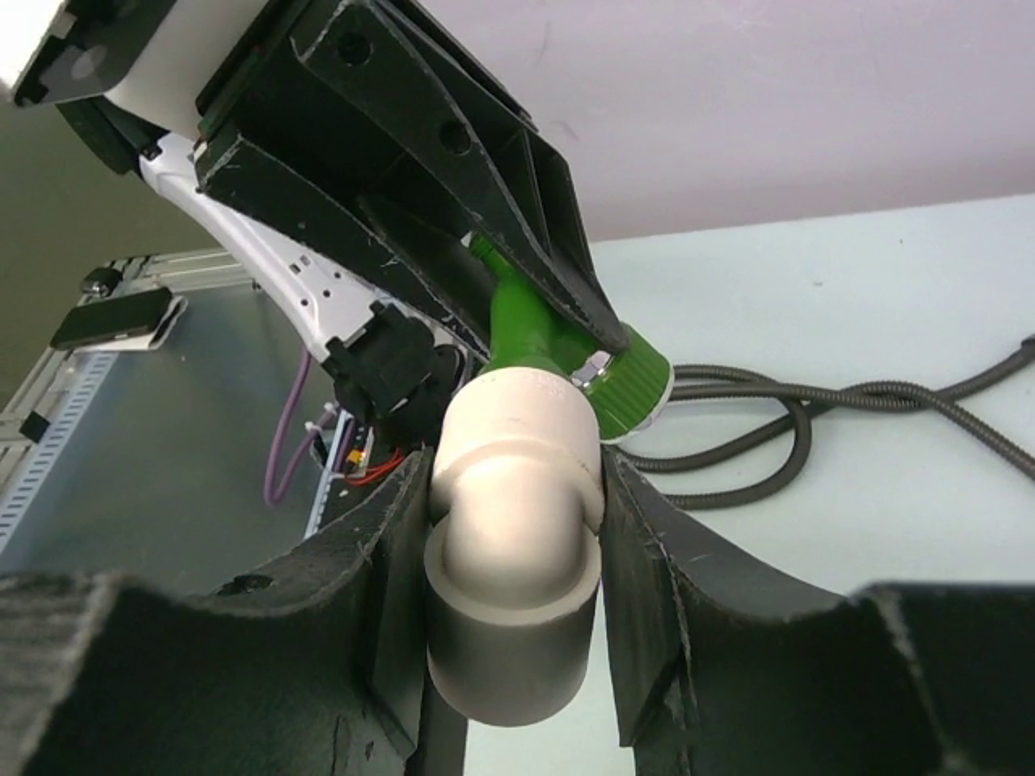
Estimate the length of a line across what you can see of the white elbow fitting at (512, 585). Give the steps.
True span ≈ 7.4 cm
Endpoints: (508, 725), (519, 368)
Span in the image = √((519 − 508)² + (725 − 368)²) = 357 px
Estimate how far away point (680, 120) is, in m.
0.679
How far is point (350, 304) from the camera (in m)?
0.504
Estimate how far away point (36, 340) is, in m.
0.886
